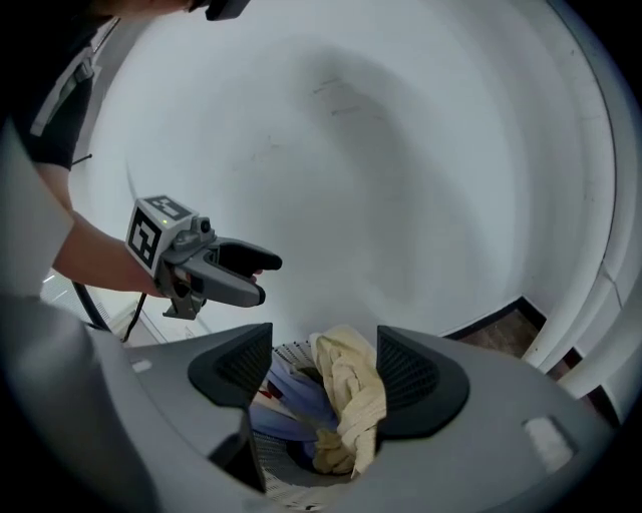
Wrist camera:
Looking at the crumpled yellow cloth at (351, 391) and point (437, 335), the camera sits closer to the crumpled yellow cloth at (351, 391).
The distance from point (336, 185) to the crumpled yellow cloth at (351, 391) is 0.447 metres.
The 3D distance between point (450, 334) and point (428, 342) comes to 0.743 metres.
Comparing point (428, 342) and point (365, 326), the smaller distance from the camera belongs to point (428, 342).
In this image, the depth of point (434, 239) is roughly 0.369 metres.
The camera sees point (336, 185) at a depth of 0.351 metres.
